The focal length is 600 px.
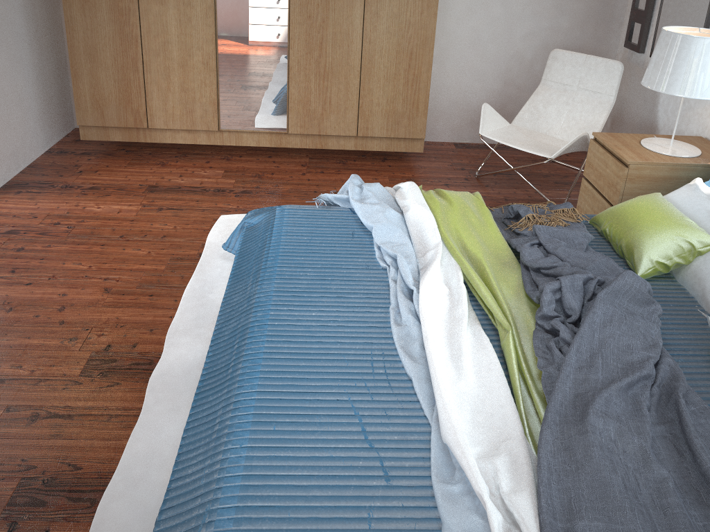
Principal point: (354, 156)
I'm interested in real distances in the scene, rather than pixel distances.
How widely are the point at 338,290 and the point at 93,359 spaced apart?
0.91m

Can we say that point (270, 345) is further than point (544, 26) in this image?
No

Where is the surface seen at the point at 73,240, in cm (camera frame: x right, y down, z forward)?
(-136, 40, 292)

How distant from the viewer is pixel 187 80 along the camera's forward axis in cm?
371

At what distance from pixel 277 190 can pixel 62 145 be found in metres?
1.61

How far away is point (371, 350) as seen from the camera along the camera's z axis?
5.96 ft

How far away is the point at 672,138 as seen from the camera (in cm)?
306

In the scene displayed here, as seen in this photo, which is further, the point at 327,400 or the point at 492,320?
the point at 492,320

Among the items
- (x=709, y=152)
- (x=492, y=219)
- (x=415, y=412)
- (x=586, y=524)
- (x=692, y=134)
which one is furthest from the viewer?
(x=692, y=134)

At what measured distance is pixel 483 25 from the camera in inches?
167

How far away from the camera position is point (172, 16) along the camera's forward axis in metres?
3.57

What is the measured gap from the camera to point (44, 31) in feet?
12.7

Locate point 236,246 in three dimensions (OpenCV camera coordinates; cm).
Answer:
(-54, 41, 274)

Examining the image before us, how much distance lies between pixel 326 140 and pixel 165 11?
125 centimetres

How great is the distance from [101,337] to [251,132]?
6.02ft

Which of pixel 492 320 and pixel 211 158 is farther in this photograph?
pixel 211 158

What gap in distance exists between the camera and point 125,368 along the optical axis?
2120 mm

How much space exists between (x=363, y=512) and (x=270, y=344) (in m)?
0.61

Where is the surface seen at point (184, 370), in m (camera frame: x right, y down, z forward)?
(-0.59, 0.74, 2.09)

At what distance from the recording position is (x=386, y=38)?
3651 mm

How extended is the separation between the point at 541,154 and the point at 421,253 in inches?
56.5

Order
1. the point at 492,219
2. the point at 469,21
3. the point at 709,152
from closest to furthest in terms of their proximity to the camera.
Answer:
the point at 492,219 → the point at 709,152 → the point at 469,21

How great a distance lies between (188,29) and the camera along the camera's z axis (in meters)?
3.60
